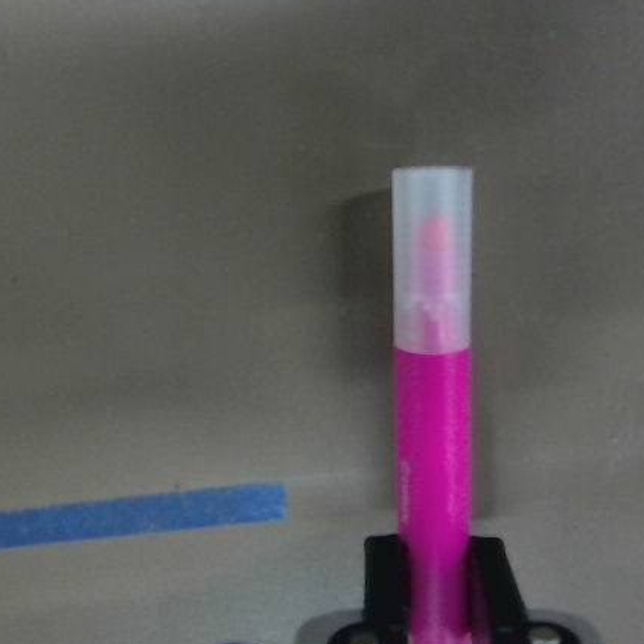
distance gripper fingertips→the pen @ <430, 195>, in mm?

86

